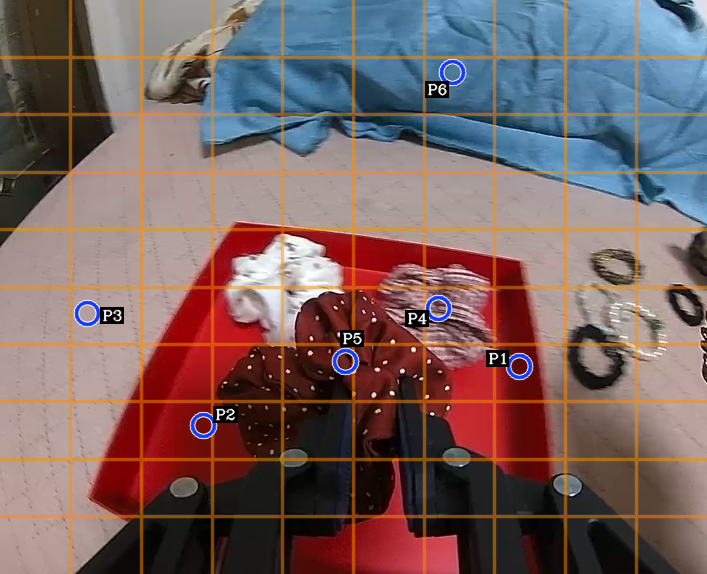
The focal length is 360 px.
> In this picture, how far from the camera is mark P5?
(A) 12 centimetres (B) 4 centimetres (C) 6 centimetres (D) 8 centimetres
(A) 12 centimetres
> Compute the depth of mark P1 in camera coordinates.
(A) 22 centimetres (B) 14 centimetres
(A) 22 centimetres
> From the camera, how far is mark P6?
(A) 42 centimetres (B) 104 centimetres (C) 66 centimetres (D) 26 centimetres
(A) 42 centimetres
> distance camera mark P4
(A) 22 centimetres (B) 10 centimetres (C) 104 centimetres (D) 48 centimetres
(A) 22 centimetres
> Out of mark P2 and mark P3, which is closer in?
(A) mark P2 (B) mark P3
(A) mark P2
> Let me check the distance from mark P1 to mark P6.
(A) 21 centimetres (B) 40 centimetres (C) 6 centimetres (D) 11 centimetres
(B) 40 centimetres
